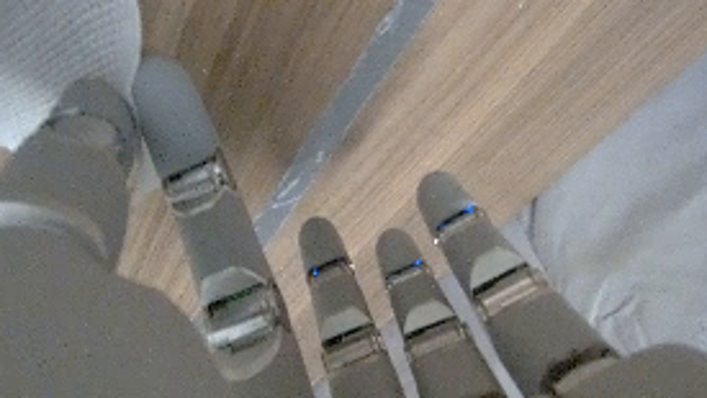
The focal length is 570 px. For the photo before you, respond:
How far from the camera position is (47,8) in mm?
121

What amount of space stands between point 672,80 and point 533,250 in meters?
0.135

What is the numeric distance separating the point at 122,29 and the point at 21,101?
29 millimetres

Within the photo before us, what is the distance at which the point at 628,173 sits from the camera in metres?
0.405

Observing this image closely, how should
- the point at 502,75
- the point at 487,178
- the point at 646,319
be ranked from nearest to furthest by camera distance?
1. the point at 502,75
2. the point at 487,178
3. the point at 646,319

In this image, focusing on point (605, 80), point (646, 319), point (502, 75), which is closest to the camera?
point (502, 75)

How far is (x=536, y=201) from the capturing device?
0.453m

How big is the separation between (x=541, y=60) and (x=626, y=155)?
0.173 metres

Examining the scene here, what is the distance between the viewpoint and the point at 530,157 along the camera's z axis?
0.369 m

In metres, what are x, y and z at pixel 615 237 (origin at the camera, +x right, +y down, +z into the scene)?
(0.177, 0.027, 0.410)

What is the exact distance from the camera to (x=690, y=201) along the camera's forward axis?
37.9 cm

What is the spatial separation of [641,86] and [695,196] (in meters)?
0.074

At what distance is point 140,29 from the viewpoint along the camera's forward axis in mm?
135

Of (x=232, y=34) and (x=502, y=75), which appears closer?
(x=232, y=34)

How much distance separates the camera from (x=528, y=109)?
0.302m

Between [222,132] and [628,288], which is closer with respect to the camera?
[222,132]

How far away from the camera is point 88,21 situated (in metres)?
0.127

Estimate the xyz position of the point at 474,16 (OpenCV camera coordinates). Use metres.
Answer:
(0.040, -0.055, 0.213)

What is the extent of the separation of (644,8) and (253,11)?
0.654 ft

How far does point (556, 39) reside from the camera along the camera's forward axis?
0.258 metres

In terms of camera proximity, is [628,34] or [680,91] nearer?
[628,34]

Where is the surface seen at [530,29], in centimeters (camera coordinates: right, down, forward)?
(6.6, -5.7, 24.0)

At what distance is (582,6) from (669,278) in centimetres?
21.3
